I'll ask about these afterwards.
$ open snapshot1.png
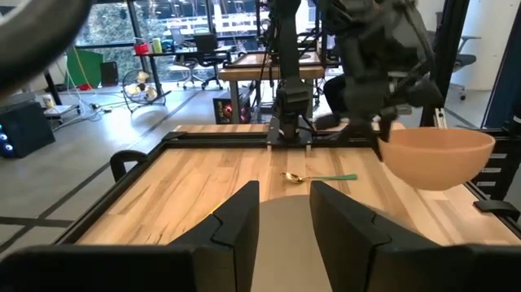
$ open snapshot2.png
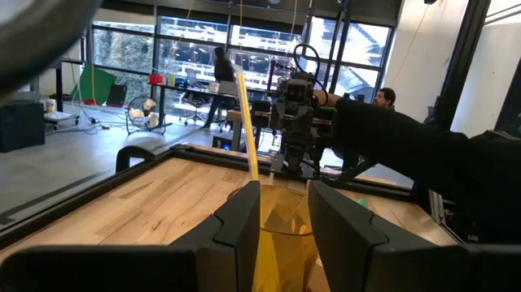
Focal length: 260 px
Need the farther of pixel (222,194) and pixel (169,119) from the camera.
pixel (169,119)
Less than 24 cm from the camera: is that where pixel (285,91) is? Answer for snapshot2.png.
no
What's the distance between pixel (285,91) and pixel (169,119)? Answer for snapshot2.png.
460.8 cm
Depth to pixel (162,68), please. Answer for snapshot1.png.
Maybe 459.9 cm.
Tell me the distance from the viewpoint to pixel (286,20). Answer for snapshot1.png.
60.2 cm from the camera.
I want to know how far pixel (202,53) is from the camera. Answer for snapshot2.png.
That's 463.8 cm.
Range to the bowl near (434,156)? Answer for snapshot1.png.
About 36.0 cm.
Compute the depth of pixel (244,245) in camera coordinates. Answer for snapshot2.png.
It's roughly 6.9 cm from the lens.
